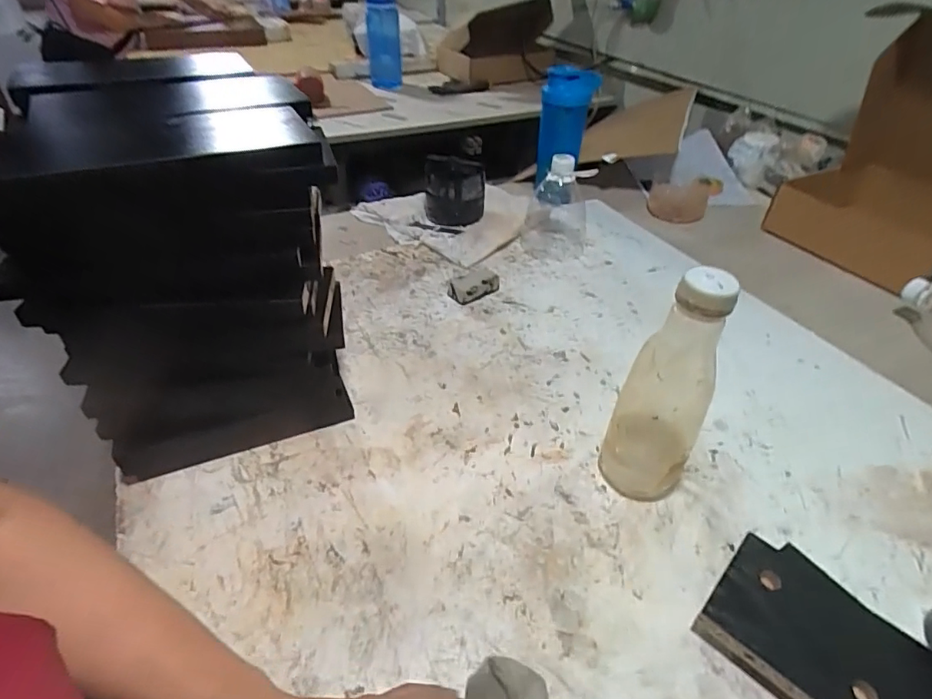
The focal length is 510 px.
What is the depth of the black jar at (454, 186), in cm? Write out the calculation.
Opposite edges: (453, 156), (453, 227)
True size ≈ 12.4 cm
Apparent size = 227 − 156 = 71 px
Distance from the camera = focal length × true size ÷ apparent size = 510 × 12.4 ÷ 71 = 89.1 cm
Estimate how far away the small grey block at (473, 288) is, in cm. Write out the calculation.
Opposite edges: (448, 295), (498, 275)
True size ≈ 7.6 cm
Apparent size = √((498 − 448)² + (295 − 275)²) = 54 px
Distance from the camera = focal length × true size ÷ apparent size = 510 × 7.6 ÷ 54 = 71.8 cm
